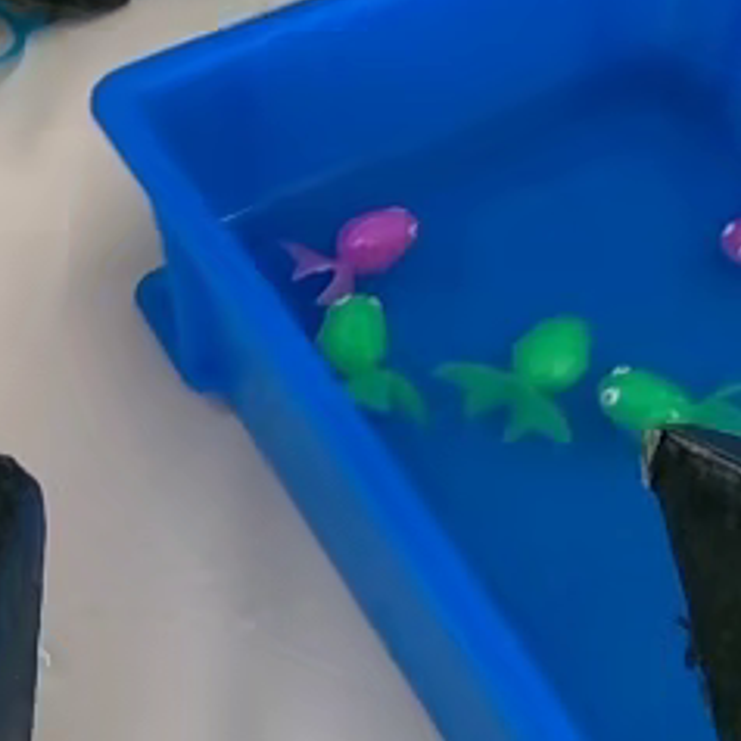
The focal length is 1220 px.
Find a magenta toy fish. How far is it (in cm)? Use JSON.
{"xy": [375, 238], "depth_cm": 32.0}
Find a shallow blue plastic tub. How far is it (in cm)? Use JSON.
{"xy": [583, 85], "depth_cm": 35.1}
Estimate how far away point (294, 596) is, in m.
0.29
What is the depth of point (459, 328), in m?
0.33
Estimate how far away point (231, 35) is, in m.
0.29
